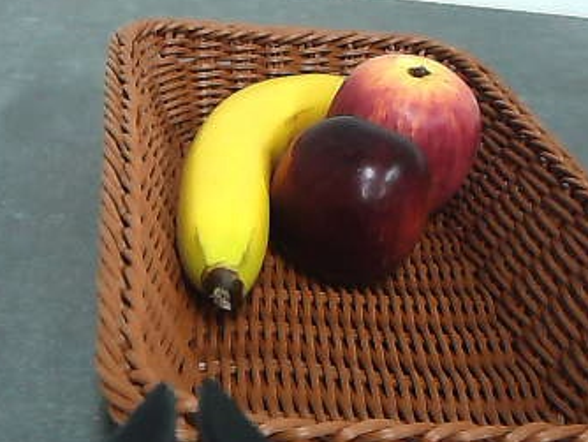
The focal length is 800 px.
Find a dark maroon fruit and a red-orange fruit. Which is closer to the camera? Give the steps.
Dark maroon fruit: pixel (351, 196), depth ≈ 30.2 cm
Red-orange fruit: pixel (414, 108), depth ≈ 33.8 cm
Comparison: 30.2 < 33.8
Answer: dark maroon fruit
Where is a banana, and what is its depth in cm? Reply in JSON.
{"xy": [236, 180], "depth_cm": 31.4}
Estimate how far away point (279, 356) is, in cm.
29.3
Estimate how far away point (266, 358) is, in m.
0.292
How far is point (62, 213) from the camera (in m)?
0.374
